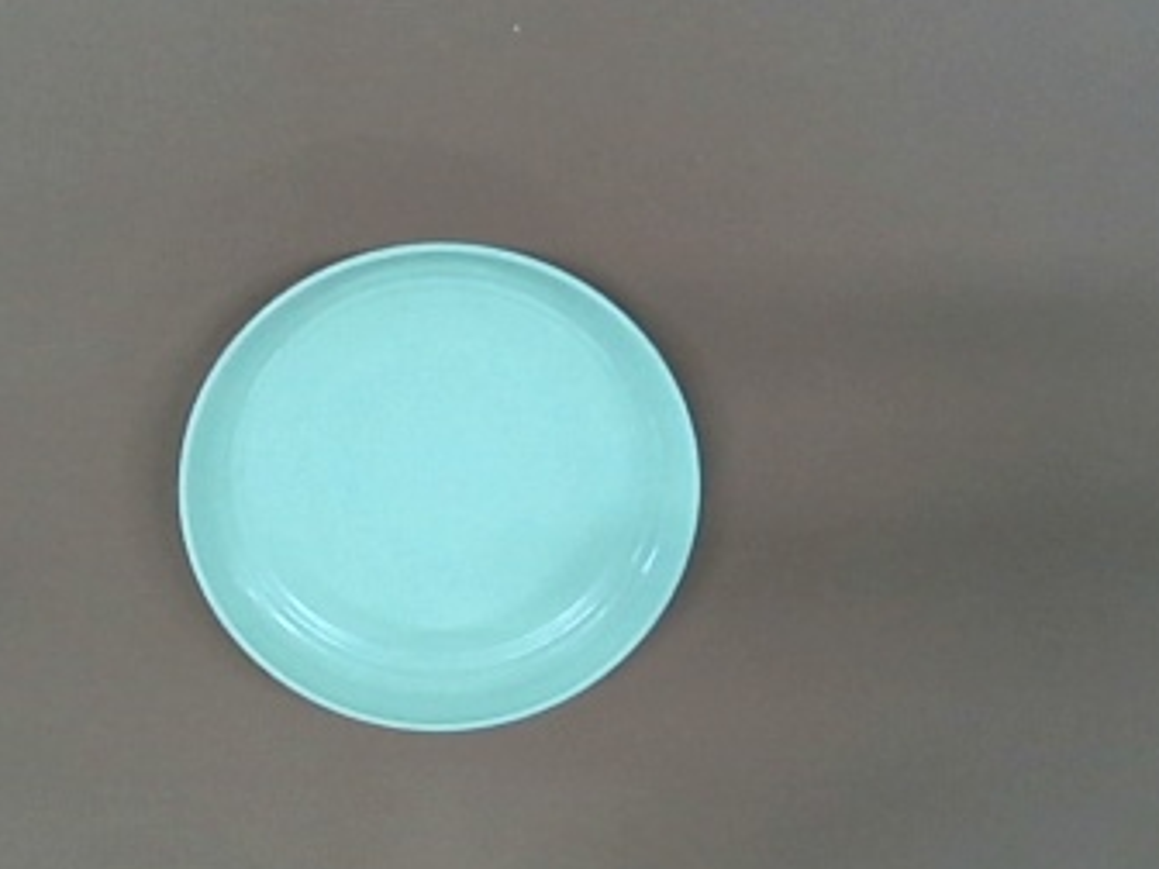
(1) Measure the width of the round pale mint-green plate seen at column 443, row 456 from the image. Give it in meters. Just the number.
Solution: 0.197
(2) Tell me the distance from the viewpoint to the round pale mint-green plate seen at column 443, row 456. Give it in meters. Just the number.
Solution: 0.526
